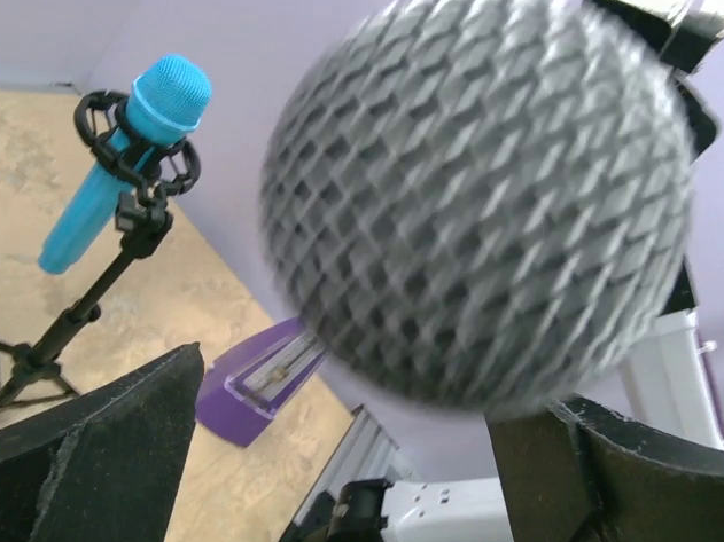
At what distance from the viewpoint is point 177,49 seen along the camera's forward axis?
781mm

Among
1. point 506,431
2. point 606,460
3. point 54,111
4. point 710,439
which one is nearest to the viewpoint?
point 606,460

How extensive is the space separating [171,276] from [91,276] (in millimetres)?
119

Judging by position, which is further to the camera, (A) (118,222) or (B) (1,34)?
(B) (1,34)

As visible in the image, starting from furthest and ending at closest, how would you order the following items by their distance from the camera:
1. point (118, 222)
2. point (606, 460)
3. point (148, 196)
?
point (148, 196), point (118, 222), point (606, 460)

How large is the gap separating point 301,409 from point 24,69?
2.142ft

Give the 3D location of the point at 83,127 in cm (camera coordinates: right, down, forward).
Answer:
(-18.8, -9.7, 33.2)

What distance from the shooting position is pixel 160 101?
0.335 metres

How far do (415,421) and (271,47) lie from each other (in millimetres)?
632

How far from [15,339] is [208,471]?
249mm

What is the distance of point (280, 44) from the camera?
724 mm

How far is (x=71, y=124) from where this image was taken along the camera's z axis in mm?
753

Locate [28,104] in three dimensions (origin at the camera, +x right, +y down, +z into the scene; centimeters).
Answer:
(-48.4, -24.1, 71.4)

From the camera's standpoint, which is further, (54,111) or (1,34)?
(54,111)

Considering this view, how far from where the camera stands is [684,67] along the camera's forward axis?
0.728 feet

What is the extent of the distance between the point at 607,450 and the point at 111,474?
0.288ft

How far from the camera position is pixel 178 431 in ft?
0.416

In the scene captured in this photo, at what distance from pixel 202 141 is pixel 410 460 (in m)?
0.641

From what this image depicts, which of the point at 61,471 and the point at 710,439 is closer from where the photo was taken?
the point at 61,471

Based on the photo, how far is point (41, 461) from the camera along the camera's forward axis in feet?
0.239

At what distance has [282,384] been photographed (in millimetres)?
590

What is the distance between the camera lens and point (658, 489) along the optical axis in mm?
59

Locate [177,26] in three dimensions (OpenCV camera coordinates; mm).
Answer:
(-288, -381, 770)
